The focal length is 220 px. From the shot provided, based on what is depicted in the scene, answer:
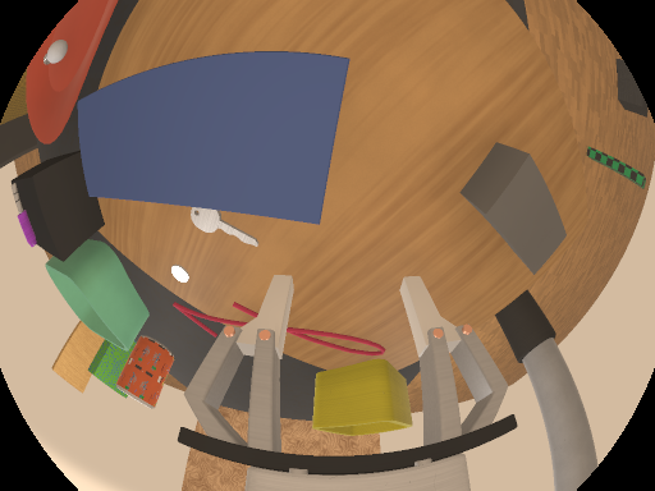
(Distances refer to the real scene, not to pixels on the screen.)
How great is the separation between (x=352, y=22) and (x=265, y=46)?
0.145ft

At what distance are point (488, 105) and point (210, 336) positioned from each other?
328 millimetres

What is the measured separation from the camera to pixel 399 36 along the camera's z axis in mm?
67

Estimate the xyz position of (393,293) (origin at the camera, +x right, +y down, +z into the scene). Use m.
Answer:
(0.051, 0.037, 0.159)

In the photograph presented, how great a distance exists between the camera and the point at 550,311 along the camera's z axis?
4.645ft

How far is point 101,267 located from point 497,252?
0.363 m

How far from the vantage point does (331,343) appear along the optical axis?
20.2cm

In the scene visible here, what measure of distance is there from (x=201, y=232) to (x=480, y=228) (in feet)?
0.634

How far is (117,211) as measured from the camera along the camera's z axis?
0.406 ft

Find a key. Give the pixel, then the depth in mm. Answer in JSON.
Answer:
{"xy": [215, 223], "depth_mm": 126}

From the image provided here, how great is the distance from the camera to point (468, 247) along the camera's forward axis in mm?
133

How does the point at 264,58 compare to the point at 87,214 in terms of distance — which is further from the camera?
the point at 87,214

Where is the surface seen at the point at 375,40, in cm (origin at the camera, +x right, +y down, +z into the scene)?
(2.3, -9.8, 6.9)

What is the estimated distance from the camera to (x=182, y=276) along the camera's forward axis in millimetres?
157

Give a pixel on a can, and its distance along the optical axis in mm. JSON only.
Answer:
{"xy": [146, 371], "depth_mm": 207}

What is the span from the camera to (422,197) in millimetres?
116

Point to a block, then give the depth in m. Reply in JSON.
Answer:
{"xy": [218, 133], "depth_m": 0.054}

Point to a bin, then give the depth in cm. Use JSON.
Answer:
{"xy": [361, 399], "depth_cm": 18.8}

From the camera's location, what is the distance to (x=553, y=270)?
108.6 cm

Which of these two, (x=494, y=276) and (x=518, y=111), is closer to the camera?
(x=518, y=111)

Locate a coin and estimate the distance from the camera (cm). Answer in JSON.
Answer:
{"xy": [179, 272], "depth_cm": 15.4}
